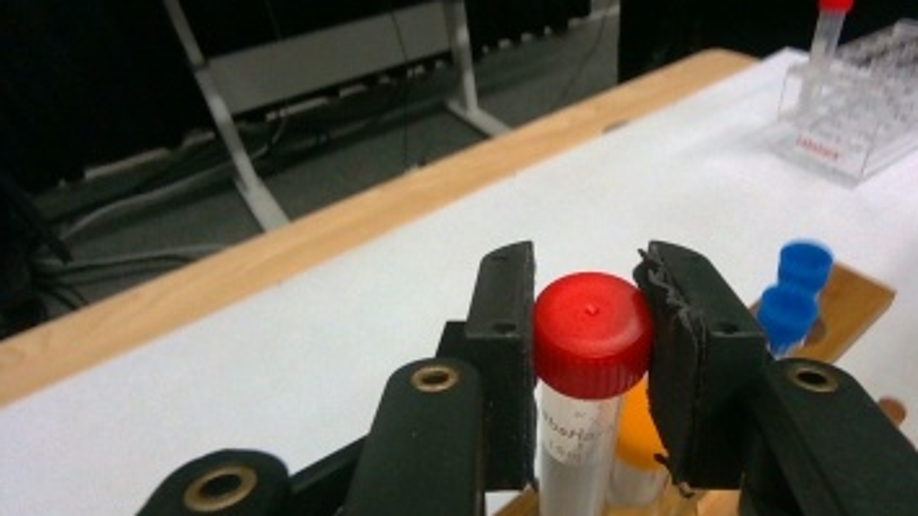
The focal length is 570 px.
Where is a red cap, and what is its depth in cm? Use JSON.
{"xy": [592, 320], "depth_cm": 8.9}
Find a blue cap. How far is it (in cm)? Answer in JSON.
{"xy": [787, 307], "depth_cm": 16.8}
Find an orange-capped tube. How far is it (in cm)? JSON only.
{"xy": [639, 478], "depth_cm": 14.4}
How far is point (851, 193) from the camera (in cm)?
42.2
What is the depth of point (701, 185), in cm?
44.3
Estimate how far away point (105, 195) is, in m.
1.685
